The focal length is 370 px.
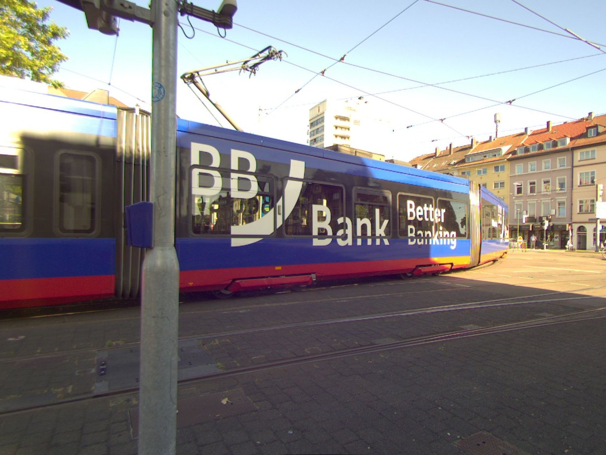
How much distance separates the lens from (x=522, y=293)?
8.24 meters

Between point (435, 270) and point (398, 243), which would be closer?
point (398, 243)

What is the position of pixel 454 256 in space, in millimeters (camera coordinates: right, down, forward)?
(5157, 934, 12436)

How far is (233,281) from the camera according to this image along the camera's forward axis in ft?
24.2

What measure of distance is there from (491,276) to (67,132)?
37.0 feet

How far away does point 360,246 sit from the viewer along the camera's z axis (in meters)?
9.52

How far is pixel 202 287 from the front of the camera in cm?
716

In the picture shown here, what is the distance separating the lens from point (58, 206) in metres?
5.83

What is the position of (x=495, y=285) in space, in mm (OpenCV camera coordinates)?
(5016, 1452, 9433)

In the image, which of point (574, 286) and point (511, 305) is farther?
point (574, 286)

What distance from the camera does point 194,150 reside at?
6976 millimetres

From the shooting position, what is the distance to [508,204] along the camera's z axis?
61522mm

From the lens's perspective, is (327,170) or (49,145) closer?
(49,145)

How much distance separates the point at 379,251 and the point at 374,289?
5.38 feet

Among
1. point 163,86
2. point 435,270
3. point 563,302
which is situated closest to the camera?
point 163,86

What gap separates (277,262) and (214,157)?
243 centimetres

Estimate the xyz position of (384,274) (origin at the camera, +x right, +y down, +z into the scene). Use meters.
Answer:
(2.62, 1.45, 11.84)

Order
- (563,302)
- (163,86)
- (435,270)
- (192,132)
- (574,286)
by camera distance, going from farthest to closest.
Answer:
(435,270) > (574,286) > (563,302) > (192,132) > (163,86)

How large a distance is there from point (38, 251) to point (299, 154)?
501 centimetres

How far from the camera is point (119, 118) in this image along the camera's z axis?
6301 mm

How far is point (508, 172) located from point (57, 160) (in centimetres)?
6815

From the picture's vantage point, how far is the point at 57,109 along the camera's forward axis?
581 cm

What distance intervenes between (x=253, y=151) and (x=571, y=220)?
198 feet
